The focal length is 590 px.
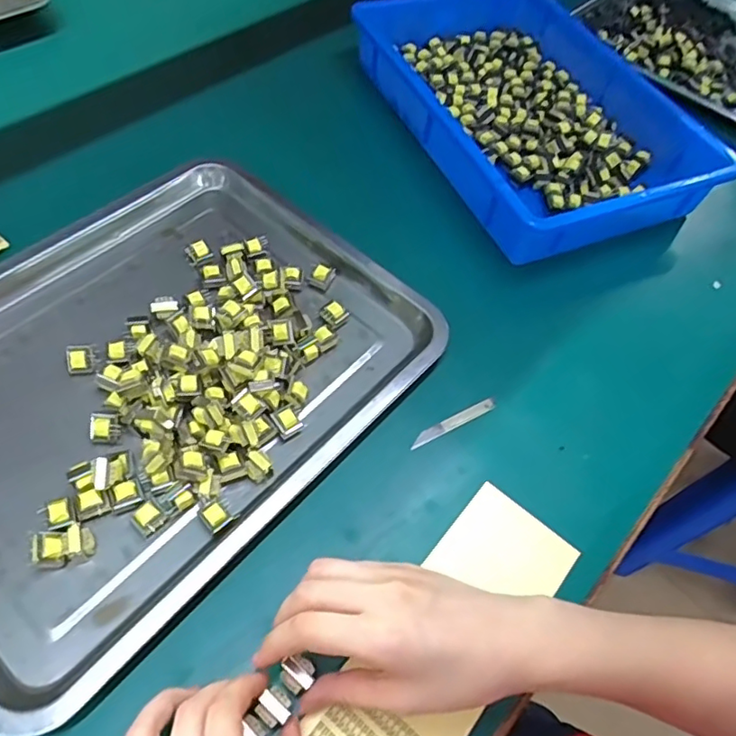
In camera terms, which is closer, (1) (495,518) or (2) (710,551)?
(1) (495,518)

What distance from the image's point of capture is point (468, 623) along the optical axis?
29.3cm

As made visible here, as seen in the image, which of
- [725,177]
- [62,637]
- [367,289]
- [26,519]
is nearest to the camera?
[62,637]

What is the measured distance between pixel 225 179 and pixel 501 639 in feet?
1.416

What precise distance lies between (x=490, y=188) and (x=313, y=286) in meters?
0.173

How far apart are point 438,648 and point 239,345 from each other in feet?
0.776

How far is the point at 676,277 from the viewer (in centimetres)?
57.1

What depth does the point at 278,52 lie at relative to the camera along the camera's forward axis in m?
0.676

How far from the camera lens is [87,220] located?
49.1cm

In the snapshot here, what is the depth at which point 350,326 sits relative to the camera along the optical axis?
0.473m

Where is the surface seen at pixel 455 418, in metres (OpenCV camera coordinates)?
(0.064, 0.038, 0.439)

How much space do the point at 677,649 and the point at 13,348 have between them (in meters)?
0.471

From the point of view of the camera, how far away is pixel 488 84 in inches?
25.45

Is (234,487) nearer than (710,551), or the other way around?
(234,487)

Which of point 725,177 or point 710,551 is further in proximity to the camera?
point 710,551

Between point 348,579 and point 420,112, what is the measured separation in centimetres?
45.4

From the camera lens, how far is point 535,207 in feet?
1.875

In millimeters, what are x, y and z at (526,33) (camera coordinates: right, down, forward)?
(183, -388, 697)

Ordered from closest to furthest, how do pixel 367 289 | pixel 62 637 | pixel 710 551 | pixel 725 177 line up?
pixel 62 637
pixel 367 289
pixel 725 177
pixel 710 551

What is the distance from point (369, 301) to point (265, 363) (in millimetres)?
118

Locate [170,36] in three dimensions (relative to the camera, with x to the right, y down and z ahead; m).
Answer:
(-0.230, -0.386, 0.679)

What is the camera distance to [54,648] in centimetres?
32.1

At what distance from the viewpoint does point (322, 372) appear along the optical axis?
1.478ft
